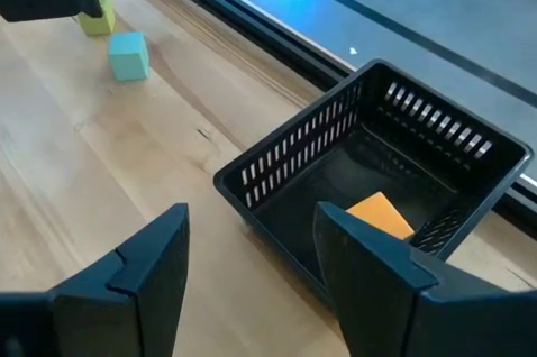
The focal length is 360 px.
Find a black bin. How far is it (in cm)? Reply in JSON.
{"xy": [383, 161], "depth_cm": 27.5}
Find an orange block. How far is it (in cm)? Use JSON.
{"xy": [380, 213], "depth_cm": 21.8}
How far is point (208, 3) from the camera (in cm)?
39.3
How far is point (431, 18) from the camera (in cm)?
178.5
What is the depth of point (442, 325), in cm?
5.2
